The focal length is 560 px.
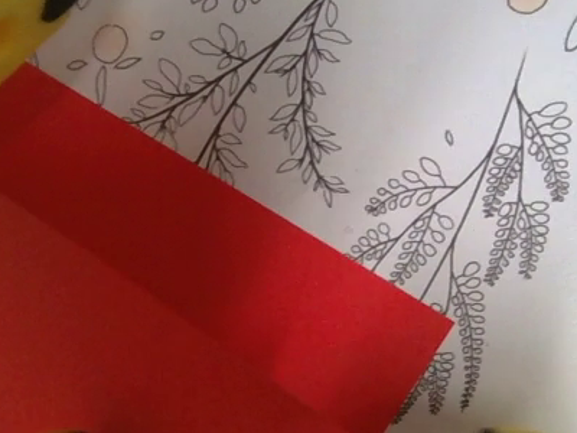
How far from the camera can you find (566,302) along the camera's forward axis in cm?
10.8

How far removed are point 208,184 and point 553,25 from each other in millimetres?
76

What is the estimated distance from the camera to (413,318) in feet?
0.371

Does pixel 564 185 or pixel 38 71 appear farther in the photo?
pixel 38 71

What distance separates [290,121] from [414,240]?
3.6cm

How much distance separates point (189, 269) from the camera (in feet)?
0.401

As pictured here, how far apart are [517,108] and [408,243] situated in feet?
0.109

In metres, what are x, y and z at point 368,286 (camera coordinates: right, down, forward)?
(0.016, 0.014, 0.115)

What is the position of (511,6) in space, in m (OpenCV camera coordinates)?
(0.044, -0.041, 0.114)

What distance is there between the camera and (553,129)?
11.0 centimetres

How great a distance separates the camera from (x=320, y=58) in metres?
0.120

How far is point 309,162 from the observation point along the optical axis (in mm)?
119

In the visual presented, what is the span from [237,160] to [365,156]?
0.027 m

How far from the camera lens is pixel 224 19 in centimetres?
12.5

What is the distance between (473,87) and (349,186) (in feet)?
0.102

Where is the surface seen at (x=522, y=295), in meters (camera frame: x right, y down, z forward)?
(0.045, 0.015, 0.109)

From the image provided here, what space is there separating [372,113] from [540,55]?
3.4 cm

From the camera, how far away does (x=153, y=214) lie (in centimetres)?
12.5

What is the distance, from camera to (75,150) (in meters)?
0.130
